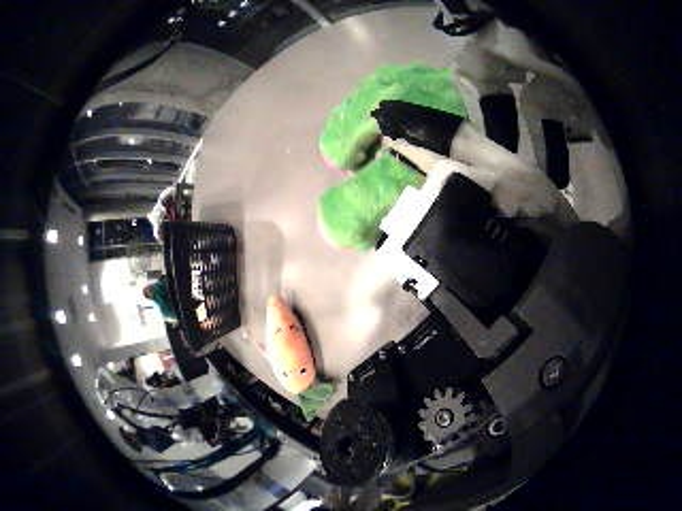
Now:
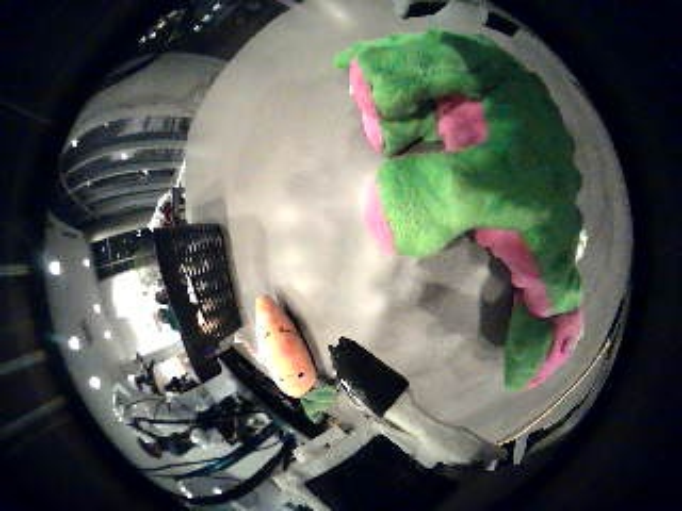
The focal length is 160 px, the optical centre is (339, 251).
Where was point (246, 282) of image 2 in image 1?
[253, 283]
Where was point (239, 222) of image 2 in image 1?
[255, 226]
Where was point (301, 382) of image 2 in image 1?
[302, 377]
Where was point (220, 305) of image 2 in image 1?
[223, 303]
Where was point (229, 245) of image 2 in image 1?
[240, 247]
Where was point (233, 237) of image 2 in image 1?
[247, 239]
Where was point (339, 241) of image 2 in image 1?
[351, 254]
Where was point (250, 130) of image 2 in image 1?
[274, 144]
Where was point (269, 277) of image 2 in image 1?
[281, 280]
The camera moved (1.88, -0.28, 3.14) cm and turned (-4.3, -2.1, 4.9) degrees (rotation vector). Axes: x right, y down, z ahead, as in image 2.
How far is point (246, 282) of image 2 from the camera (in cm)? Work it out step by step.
Same point in image 1: (253, 283)
Lens distortion: too large to triangulate
Depth by eye ≈ 26.7 cm
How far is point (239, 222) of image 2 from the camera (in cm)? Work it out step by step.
Same point in image 1: (255, 226)
Lens distortion: too large to triangulate
Depth by eye ≈ 24.0 cm
